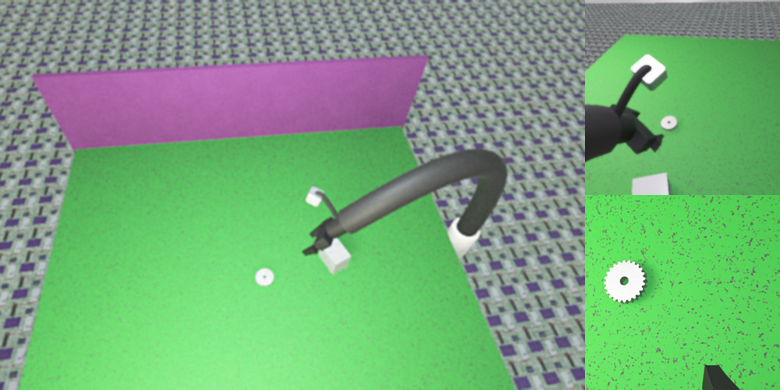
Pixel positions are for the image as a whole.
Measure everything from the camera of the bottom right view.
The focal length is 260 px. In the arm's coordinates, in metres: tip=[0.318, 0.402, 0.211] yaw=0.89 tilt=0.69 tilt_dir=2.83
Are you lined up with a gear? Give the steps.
Gear: pixel (633, 285)
Where the gripper would land if it went straight down: (681, 366)
Offset right in the picture ~ -0.055 m
Offset up in the picture ~ 0.097 m
Picture right, in the arm's axes = (cos(yaw), sin(yaw)) = (cos(0.89), sin(0.89)) = (0.629, 0.777)
Picture up, in the arm's axes = (-sin(yaw), cos(yaw)) = (-0.777, 0.629)
Move = offset right * picture right + offset up * picture up = -0.055 * (0.629, 0.777) + 0.097 * (-0.777, 0.629) = (-0.110, 0.018) m
Goal = tip + move = (0.318, 0.402) + (-0.110, 0.018) = (0.208, 0.420) m
Length of the move = sqrt((-0.110)**2 + 0.018**2) = 0.111 m
Lined up (within 0.02 m)? 0.111 >= 0.02, so no
